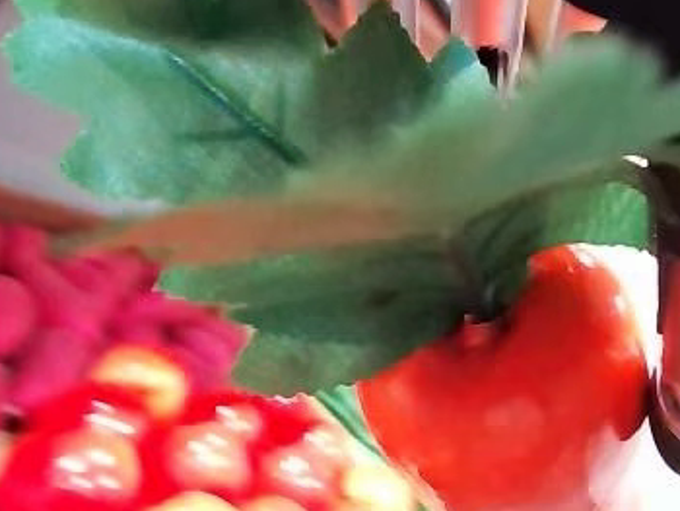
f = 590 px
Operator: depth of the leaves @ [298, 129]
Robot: 85 millimetres
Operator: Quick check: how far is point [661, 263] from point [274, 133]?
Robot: 56 millimetres
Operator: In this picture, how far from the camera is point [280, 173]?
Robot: 86 millimetres
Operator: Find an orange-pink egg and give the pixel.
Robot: no orange-pink egg in view
